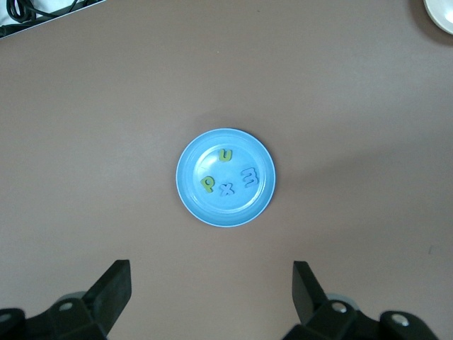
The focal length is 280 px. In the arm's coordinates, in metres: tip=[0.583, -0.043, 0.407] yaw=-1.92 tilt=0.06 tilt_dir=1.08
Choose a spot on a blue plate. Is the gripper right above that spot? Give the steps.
Blue plate: pixel (225, 170)
Where the gripper would land: (235, 187)
Offset right in the image ≈ -0.020 m
Offset up in the image ≈ 0.035 m
Image right, in the arm's axes = (cos(yaw), sin(yaw)) = (cos(-1.92), sin(-1.92)) = (-0.342, -0.940)
Image up, in the arm's axes = (-sin(yaw), cos(yaw)) = (0.940, -0.342)
Move = offset right * image right + offset up * image up = -0.020 * (-0.342, -0.940) + 0.035 * (0.940, -0.342) = (0.040, 0.007) m
Goal = tip + move = (0.583, -0.043) + (0.040, 0.007) = (0.623, -0.036) m
Distance to move = sqrt(0.040^2 + 0.007^2) = 0.041 m
Lined up (within 0.02 m)? 0.041 >= 0.02, so no
